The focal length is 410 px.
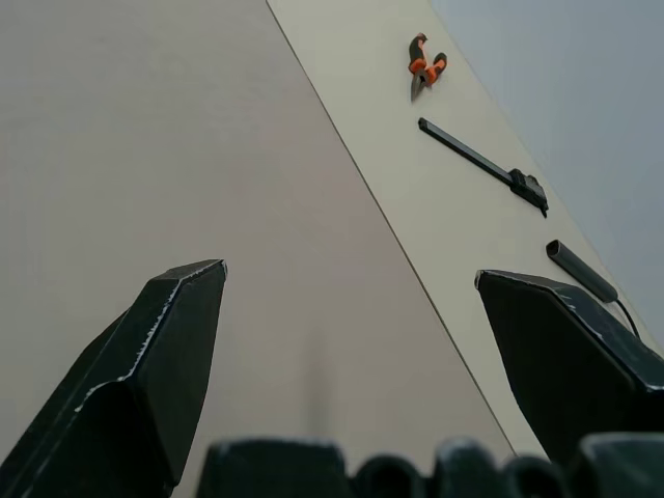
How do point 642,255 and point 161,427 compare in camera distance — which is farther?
point 642,255

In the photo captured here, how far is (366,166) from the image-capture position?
352mm

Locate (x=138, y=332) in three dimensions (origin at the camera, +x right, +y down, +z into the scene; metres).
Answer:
(-0.030, 0.013, 0.063)

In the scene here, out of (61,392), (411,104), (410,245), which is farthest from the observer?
(411,104)

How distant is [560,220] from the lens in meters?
0.551

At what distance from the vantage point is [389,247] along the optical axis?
31.9cm

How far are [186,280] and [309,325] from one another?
0.162m

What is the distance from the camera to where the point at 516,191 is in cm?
50.0

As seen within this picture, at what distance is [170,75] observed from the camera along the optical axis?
0.899 ft

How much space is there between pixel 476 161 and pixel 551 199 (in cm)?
16.4

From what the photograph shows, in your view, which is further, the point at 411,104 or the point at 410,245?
the point at 411,104

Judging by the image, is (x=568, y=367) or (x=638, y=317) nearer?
(x=568, y=367)

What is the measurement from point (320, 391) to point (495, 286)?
14.5cm

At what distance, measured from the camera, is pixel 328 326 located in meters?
0.242

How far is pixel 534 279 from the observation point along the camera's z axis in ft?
0.272

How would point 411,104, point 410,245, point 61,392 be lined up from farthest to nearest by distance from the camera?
point 411,104 → point 410,245 → point 61,392

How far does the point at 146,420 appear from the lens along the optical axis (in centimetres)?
5.9

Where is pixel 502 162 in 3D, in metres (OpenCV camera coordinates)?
(0.223, -0.109, 0.528)

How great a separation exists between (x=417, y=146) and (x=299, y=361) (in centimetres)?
28.0

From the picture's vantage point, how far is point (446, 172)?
43.1 centimetres

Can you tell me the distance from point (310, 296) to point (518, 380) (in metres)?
0.169

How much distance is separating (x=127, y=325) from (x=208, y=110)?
9.51 inches

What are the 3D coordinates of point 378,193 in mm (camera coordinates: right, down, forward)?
(41, -45, 344)
